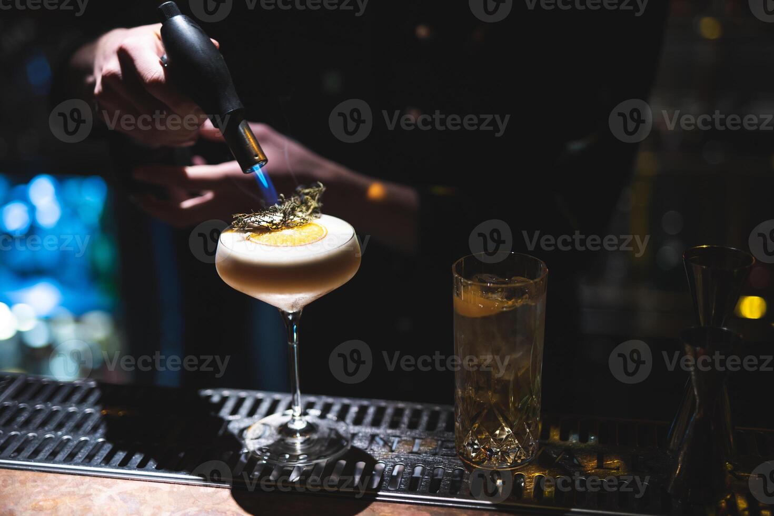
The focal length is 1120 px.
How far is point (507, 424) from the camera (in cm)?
75.8
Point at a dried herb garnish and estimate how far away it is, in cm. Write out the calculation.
Position in the image: (286, 210)
Edges: (234, 228), (324, 190)
Size in the image = sqrt((324 - 234)^2 + (228 - 190)^2) = 98 px
Actual size: about 6.9 cm
Distance from the camera = focal length * actual size / size in the image = 1120 * 6.9 / 98 = 78.9 cm
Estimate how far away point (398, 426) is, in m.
0.809
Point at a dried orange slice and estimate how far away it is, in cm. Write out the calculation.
Position in the image: (290, 235)
Edges: (248, 239), (327, 232)
Size in the image = sqrt((327 - 248)^2 + (239 - 232)^2) = 79 px
Actual size: about 5.4 cm
Distance from the camera = focal length * actual size / size in the image = 1120 * 5.4 / 79 = 76.6 cm
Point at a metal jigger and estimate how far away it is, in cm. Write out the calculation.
Position in the image: (707, 382)
Edges: (696, 500), (719, 247)
Size in the image = sqrt((719 - 696)^2 + (500 - 247)^2) = 254 px
Actual size: about 16.1 cm
Distance from the camera = focal length * actual size / size in the image = 1120 * 16.1 / 254 = 71.0 cm
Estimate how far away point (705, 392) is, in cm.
70.1
